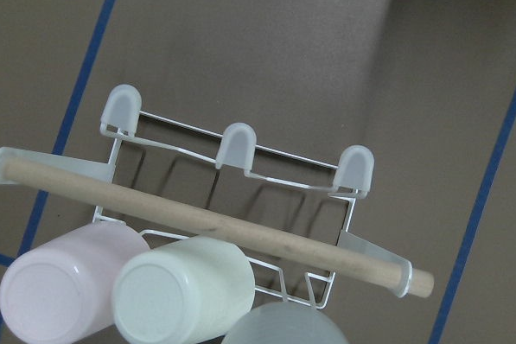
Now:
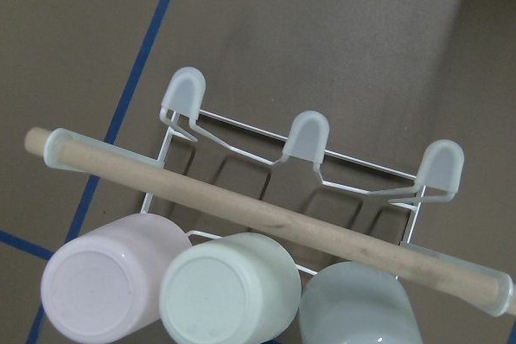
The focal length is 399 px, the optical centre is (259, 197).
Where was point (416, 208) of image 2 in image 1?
[353, 200]
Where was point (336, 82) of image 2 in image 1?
[277, 83]
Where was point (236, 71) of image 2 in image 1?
[181, 74]
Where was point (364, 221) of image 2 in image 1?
[307, 213]
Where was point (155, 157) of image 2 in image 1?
[105, 161]
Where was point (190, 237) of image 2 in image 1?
[144, 236]
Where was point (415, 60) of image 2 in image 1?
[349, 61]
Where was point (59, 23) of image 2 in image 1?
[1, 30]
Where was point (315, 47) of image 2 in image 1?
[256, 51]
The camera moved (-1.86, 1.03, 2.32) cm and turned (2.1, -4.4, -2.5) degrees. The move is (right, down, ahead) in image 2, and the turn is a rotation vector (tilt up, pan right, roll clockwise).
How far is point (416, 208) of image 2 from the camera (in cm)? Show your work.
In image 1: (353, 200)
Lens distortion: small
Without the rotation = (353, 200) rotated by (-2.1, 4.4, 2.5) degrees = (386, 220)
Shift in x = 386 - 416 = -30 px
Pixels from centre = 386 - 259 = 127 px
Depth = (focal length * move right - pixels from centre * move ahead) / shift = (399 * (-1.86) - 127 * 2.32) / (-30) = (-742.14 - 294.64) / (-30) = -1036.78 / (-30) = 34.6 cm
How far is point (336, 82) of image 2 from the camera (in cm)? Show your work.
In image 1: (277, 83)
Lens distortion: small
Without the rotation = (277, 83) rotated by (-2.1, 4.4, 2.5) degrees = (312, 99)
Shift in x = 312 - 336 = -24 px
Pixels from centre = 312 - 259 = 53 px
Depth = (focal length * move right - pixels from centre * move ahead) / shift = (399 * (-1.86) - 53 * 2.32) / (-24) = (-742.14 - 122.96) / (-24) = -865.1 / (-24) = 36.0 cm
